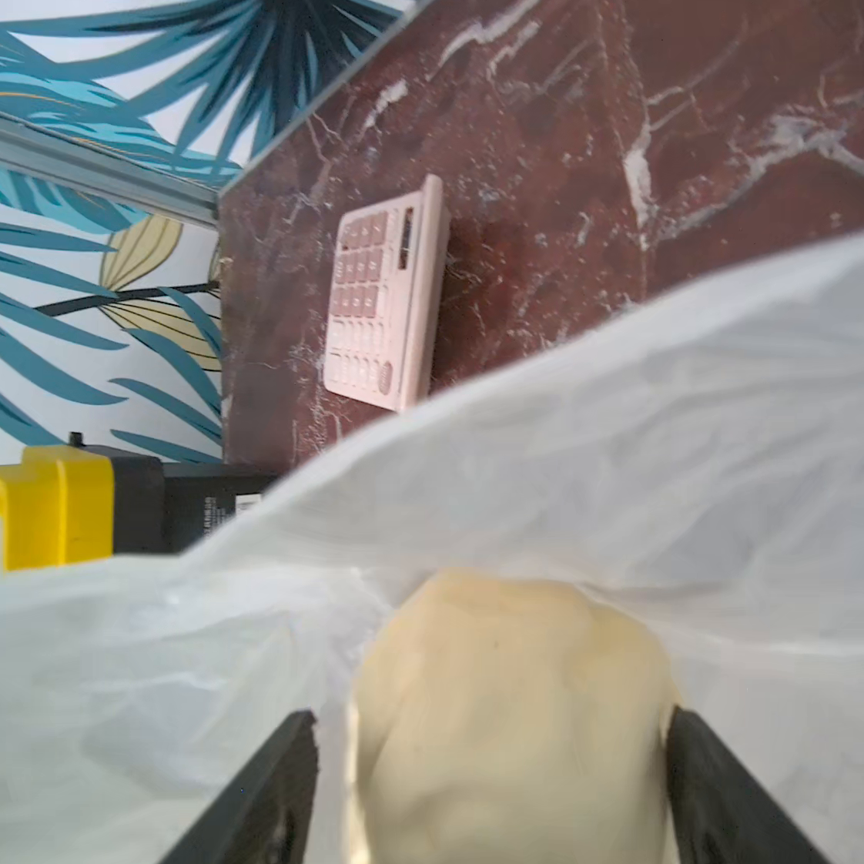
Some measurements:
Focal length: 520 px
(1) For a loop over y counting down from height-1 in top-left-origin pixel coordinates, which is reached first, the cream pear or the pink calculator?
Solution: the cream pear
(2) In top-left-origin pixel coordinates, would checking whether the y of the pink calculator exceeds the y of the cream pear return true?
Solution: no
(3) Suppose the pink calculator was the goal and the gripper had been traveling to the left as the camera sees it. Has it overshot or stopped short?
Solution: stopped short
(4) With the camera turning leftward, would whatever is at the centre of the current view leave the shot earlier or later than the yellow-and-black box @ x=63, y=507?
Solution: earlier
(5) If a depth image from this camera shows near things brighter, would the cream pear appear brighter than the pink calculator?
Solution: yes
